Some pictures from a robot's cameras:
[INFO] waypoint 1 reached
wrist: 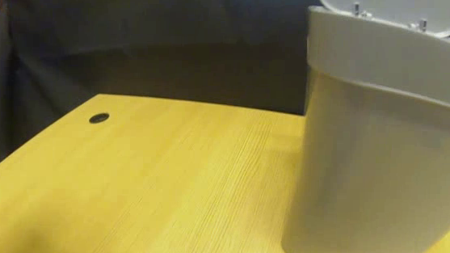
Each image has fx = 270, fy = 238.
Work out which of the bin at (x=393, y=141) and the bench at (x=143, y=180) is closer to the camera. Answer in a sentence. When the bin at (x=393, y=141) and the bench at (x=143, y=180) are compared by distance to the camera, the closer is the bin.
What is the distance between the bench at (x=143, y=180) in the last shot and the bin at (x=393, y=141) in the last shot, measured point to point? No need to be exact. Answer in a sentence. From the bench at (x=143, y=180) in the last shot to the bin at (x=393, y=141) in the last shot it is 34 cm.
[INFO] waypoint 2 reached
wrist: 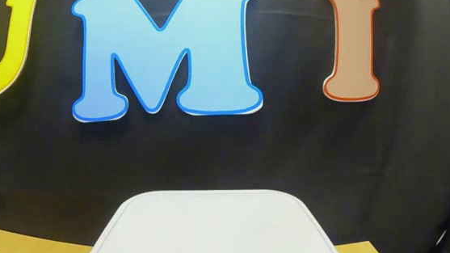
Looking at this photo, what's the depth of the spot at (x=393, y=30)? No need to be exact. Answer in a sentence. The camera is separated from the spot at (x=393, y=30) by 44 cm.
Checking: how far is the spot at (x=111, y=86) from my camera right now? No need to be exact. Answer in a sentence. The depth of the spot at (x=111, y=86) is 41 cm.
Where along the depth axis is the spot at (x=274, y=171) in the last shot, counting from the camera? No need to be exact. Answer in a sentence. From where the picture was taken, the spot at (x=274, y=171) in the last shot is about 48 cm away.
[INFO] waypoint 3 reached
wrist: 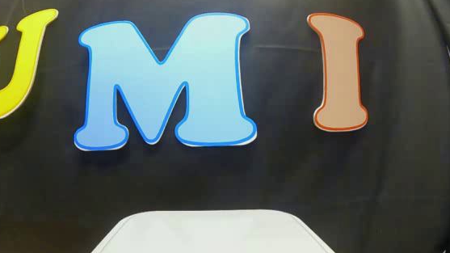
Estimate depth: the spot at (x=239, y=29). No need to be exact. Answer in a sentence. The distance from the camera to the spot at (x=239, y=29) is 47 cm.
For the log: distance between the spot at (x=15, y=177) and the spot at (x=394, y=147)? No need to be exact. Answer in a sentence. Measured in 3D, the distance from the spot at (x=15, y=177) to the spot at (x=394, y=147) is 87 cm.
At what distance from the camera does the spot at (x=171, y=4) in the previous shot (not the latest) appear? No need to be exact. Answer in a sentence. The spot at (x=171, y=4) in the previous shot (not the latest) has a depth from the camera of 40 cm.
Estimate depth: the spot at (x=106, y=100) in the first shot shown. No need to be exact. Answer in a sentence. The z-distance from the camera to the spot at (x=106, y=100) in the first shot shown is 67 cm.
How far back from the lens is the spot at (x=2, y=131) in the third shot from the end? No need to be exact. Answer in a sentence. The distance between the lens and the spot at (x=2, y=131) in the third shot from the end is 69 cm.
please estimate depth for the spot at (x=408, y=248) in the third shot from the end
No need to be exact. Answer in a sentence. From the lens, the spot at (x=408, y=248) in the third shot from the end is about 19 cm away.
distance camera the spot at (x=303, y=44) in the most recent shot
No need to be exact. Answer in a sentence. The distance between the lens and the spot at (x=303, y=44) in the most recent shot is 49 cm.
